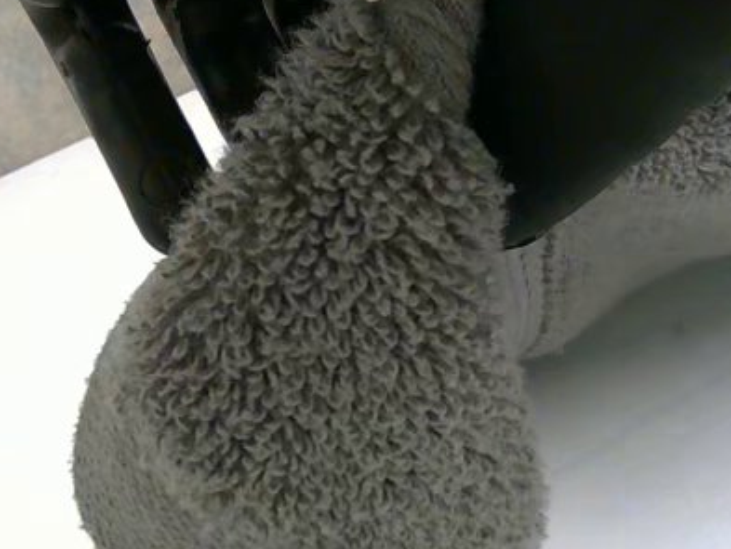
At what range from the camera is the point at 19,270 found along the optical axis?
48.6 cm

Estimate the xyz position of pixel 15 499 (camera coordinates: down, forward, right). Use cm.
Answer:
(9.2, 30.9, -14.4)

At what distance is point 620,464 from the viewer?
0.222 metres

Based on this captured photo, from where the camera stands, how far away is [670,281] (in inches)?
10.61

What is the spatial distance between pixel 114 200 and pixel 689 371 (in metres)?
0.409

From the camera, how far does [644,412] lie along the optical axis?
0.232 m

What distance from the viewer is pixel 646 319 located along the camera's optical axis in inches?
10.26

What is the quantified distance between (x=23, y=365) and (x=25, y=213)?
0.218 meters

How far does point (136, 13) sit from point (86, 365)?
386mm

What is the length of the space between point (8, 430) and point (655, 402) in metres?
0.286

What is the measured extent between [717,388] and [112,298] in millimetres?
309

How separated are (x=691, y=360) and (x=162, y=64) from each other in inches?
21.81

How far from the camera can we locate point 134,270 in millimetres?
424

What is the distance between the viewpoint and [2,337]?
423 mm

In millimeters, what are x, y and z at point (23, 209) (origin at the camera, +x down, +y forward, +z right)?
(-52, 577, -268)

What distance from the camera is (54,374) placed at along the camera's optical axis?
1.214ft

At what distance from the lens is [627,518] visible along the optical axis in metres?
0.208

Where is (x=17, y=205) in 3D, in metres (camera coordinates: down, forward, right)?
(-0.056, 0.590, -0.279)
